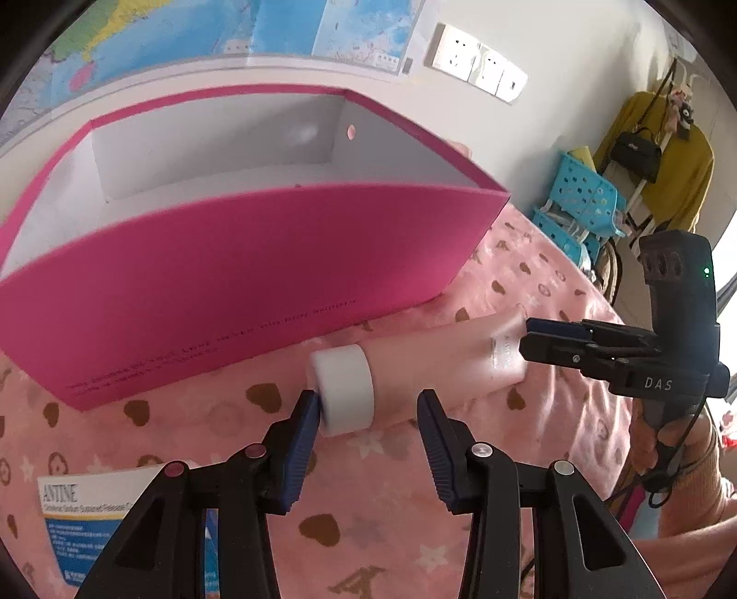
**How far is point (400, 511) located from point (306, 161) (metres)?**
Best guess: 0.359 metres.

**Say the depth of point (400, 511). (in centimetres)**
12.4 centimetres, roughly.

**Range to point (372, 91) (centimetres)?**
Roughly 29.3 centimetres.

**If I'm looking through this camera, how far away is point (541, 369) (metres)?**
0.206 metres, roughly.

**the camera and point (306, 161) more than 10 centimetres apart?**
yes

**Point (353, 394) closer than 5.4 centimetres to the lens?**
no

